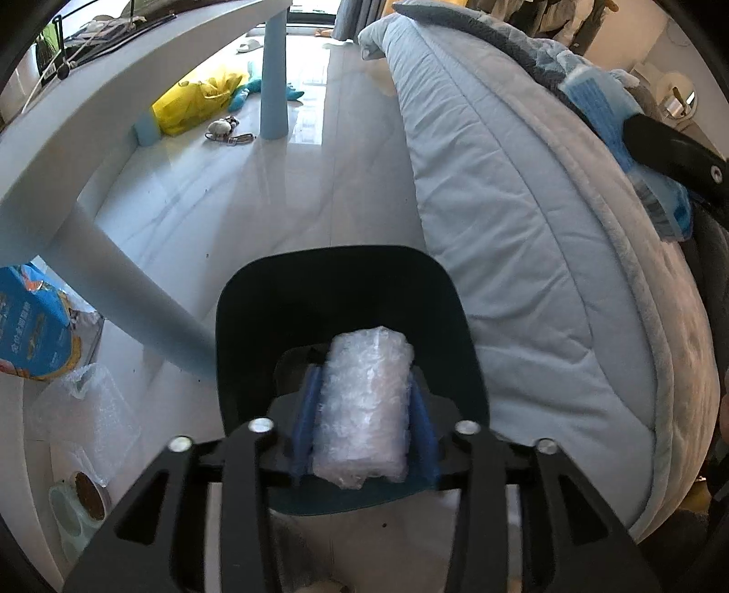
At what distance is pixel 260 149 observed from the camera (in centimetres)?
65.6

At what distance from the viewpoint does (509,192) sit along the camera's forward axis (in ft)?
0.730

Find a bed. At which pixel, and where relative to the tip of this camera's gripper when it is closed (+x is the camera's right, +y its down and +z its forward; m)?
[524, 237], offset (0.138, -0.090, 0.074)

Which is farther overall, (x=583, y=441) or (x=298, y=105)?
(x=298, y=105)

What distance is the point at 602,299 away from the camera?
141 millimetres

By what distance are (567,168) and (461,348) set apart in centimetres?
19.4

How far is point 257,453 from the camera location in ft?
0.213

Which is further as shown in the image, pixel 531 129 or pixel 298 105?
pixel 298 105

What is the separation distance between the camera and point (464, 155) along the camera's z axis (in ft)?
0.942

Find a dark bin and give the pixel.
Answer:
[346, 292]

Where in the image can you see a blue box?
(32, 333)

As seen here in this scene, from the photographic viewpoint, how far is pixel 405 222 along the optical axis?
0.637 meters

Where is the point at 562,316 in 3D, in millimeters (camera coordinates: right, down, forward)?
(147, 10, 167)

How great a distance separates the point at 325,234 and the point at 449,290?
0.389 meters

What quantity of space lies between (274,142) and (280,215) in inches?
11.21

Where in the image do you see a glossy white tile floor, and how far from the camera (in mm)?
[255,201], 589 mm

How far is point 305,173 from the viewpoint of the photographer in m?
0.646

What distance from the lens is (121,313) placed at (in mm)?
173

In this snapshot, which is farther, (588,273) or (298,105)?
(298,105)

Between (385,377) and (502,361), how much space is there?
0.158 meters

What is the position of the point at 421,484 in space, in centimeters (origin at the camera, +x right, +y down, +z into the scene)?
(4.8, 14.7, 19.0)

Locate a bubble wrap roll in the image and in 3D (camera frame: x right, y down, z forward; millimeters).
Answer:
(365,406), at (1, 35, 91)
